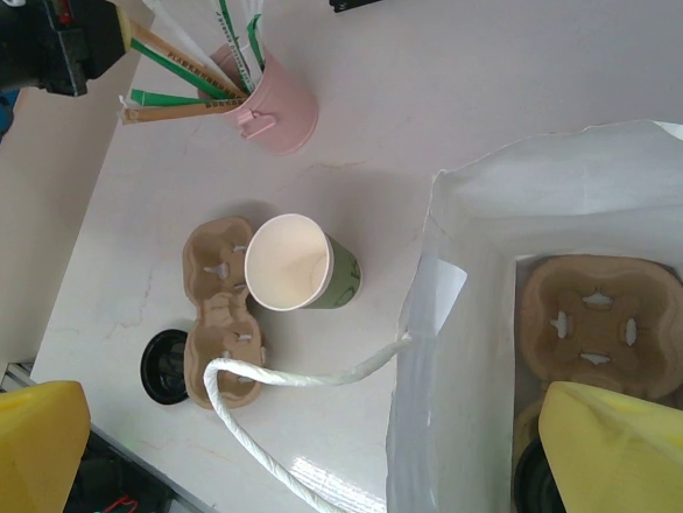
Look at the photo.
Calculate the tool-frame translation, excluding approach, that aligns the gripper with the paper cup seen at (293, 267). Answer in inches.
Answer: left: 0.8in and down: 6.7in
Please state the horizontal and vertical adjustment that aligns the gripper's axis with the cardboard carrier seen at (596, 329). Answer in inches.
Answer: right: 9.1in and down: 6.3in
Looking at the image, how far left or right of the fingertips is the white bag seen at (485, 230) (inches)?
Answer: right: 4.1in
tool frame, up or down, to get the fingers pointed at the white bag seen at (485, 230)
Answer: down
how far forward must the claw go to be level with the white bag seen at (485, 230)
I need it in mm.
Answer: 180mm
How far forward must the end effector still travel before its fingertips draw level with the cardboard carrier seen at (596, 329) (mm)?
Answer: 233mm
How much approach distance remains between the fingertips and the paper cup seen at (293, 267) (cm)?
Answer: 35.1cm
